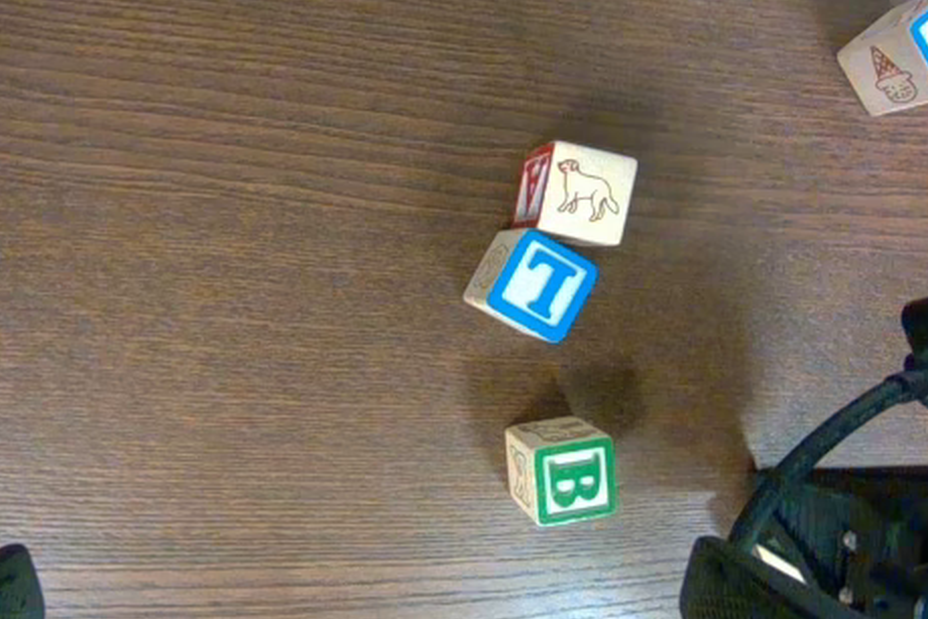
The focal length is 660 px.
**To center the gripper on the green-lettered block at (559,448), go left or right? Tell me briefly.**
Relative to the end effector, the green-lettered block at (559,448) falls on the right.

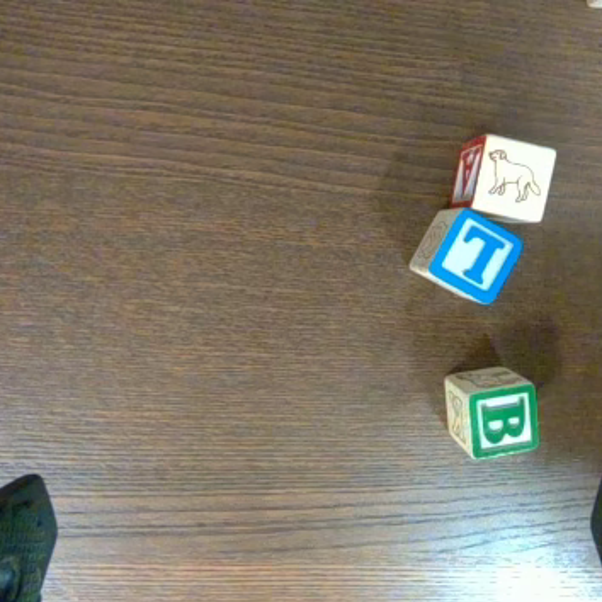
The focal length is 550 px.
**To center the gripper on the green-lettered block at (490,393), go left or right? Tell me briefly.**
Relative to the end effector, the green-lettered block at (490,393) falls on the right.

